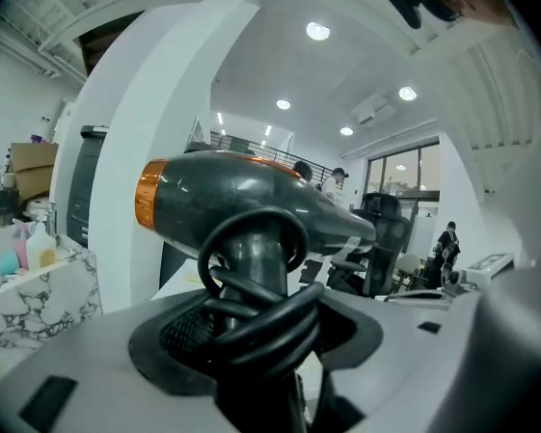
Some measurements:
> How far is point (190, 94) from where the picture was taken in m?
0.414 metres
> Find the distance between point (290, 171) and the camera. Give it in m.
0.105 metres
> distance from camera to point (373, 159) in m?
5.953 metres
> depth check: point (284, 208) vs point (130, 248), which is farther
point (130, 248)
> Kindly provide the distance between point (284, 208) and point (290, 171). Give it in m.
0.031 metres
